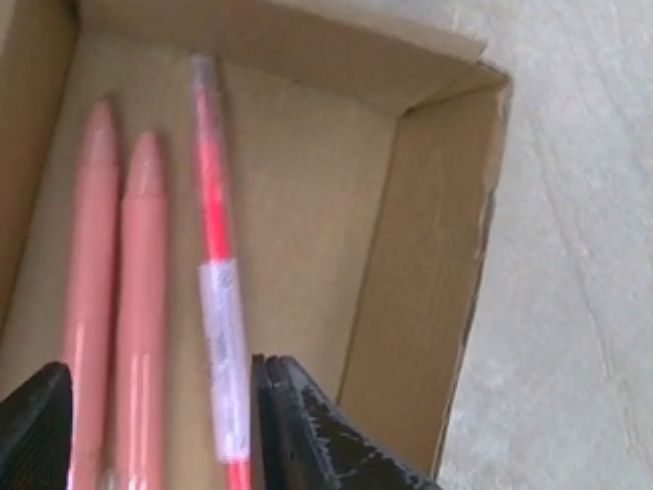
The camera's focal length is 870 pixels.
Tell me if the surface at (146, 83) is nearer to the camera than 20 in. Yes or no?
yes
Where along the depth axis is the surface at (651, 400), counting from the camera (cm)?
Somewhere near 25.4 cm.
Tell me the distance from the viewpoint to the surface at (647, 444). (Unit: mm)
253 mm, roughly.
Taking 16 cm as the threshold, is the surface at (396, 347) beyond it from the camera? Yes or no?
yes
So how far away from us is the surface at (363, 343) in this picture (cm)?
Around 22.5 cm.
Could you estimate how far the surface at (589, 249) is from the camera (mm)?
250 mm from the camera.
